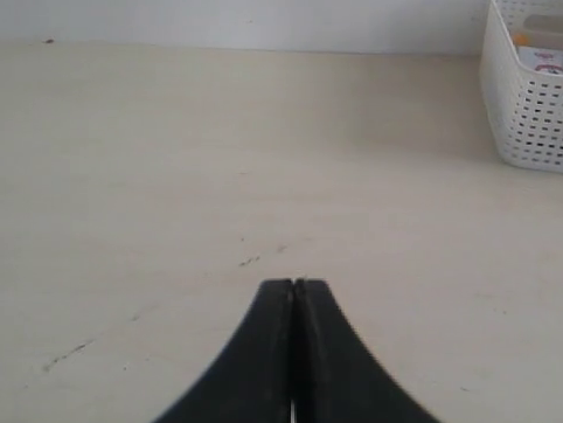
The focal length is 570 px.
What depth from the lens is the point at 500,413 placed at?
1.002 ft

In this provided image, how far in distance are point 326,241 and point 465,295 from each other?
0.322ft

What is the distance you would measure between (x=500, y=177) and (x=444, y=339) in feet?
0.628

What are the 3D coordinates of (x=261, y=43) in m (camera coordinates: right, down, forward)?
(-0.024, -0.196, 0.662)

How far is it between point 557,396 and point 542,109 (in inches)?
9.15

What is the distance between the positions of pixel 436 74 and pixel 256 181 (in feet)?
0.949

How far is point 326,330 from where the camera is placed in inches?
3.71

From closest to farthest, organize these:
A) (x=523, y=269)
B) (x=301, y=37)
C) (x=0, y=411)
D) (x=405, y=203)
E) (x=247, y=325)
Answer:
(x=247, y=325), (x=0, y=411), (x=523, y=269), (x=405, y=203), (x=301, y=37)

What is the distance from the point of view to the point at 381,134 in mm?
523

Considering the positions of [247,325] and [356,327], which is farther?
[356,327]

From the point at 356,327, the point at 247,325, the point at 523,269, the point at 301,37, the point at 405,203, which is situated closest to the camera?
the point at 247,325

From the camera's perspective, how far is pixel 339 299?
0.364 m

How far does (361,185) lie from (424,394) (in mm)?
188

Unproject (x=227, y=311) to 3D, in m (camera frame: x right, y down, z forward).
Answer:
(-0.033, 0.060, 0.354)

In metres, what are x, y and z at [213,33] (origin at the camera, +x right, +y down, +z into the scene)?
(-0.079, -0.206, 0.654)

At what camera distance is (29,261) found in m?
0.383

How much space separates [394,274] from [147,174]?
0.211 m

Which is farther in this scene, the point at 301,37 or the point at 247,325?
the point at 301,37

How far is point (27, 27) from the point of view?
2.139ft

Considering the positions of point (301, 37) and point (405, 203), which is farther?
point (301, 37)

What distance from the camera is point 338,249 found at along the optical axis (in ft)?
1.313

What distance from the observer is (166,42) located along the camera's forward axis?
66.1 cm

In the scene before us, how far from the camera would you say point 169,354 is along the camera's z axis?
329 mm
